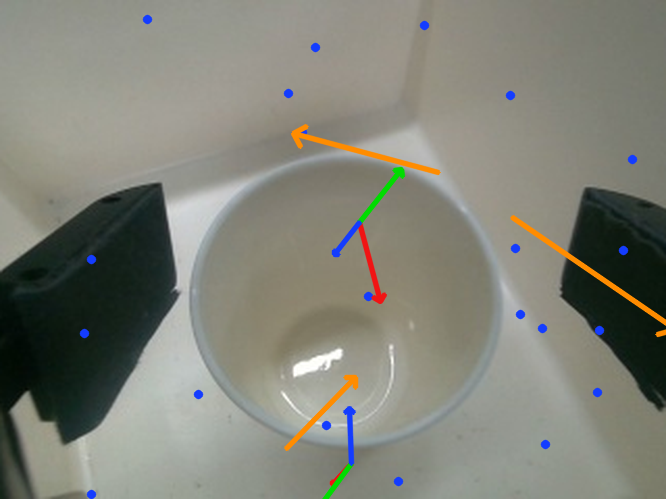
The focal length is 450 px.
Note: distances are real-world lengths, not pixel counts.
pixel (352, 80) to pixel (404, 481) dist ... 19 centimeters
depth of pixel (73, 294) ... 7 centimeters
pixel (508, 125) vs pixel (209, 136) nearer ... Pixel (508, 125)
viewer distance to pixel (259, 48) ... 21 centimeters
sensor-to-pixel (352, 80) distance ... 24 centimeters
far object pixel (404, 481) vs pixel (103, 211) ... Pixel (404, 481)
